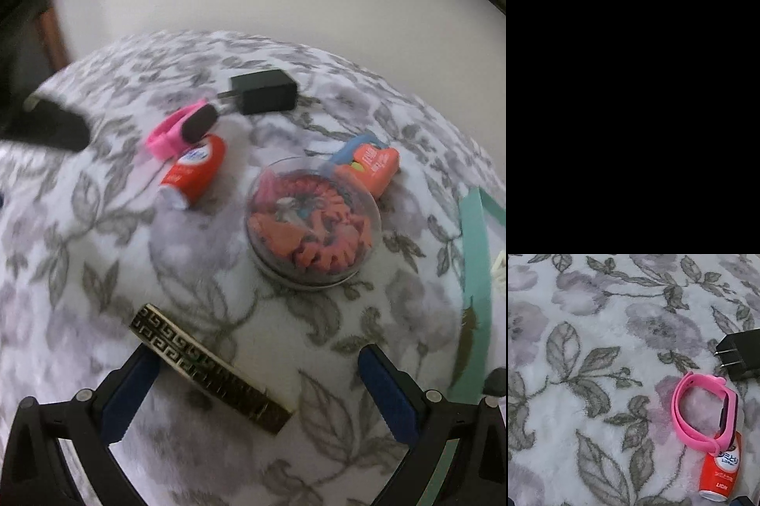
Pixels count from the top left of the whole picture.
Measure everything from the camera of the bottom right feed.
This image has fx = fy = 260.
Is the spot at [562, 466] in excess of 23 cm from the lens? no
